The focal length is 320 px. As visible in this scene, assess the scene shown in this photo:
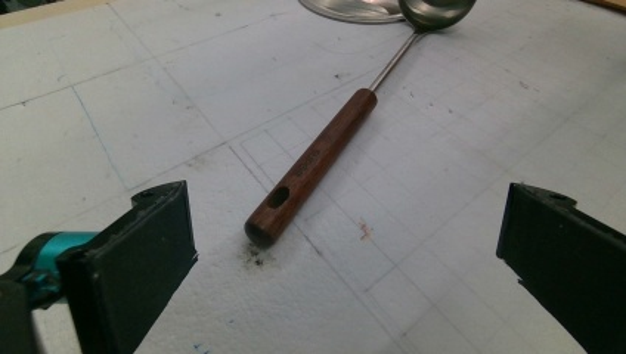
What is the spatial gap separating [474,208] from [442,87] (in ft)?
0.36

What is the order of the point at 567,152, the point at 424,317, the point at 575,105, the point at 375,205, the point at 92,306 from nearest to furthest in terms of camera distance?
the point at 92,306 → the point at 424,317 → the point at 375,205 → the point at 567,152 → the point at 575,105

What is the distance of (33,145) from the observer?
205mm

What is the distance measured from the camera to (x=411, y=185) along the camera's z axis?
188mm

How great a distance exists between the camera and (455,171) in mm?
195

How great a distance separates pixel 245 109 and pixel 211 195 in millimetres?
75

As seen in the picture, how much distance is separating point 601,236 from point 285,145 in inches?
6.54

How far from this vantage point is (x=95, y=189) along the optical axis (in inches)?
7.24

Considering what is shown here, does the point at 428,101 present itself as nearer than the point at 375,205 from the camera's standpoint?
No

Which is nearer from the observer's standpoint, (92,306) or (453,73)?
(92,306)

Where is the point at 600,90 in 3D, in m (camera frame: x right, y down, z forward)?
(0.223, -0.067, 0.247)

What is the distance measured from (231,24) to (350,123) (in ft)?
0.62

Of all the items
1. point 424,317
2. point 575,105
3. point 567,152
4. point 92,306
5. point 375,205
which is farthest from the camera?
point 575,105

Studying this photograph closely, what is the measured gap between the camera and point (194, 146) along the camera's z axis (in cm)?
20.6

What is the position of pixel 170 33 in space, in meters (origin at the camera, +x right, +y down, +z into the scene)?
(-0.132, -0.134, 0.296)

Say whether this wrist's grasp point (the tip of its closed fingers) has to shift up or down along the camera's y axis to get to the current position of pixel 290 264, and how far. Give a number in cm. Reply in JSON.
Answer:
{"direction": "down", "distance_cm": 3.5}

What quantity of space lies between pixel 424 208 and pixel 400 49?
0.534ft

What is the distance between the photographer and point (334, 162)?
0.649 ft

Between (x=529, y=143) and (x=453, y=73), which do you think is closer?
(x=529, y=143)

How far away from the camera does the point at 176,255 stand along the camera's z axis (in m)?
0.08

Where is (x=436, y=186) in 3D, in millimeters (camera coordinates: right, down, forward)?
(72, 6, 188)

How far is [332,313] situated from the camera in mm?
143

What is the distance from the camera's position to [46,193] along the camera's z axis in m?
0.18

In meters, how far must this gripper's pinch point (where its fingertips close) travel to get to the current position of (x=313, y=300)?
0.06

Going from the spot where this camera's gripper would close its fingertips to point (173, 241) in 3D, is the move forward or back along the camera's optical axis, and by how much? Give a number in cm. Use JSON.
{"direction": "back", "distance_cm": 3.1}

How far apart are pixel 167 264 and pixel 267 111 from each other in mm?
164

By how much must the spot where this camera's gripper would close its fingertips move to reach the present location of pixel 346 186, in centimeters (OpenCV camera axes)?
(1.0, -0.2, 7.3)
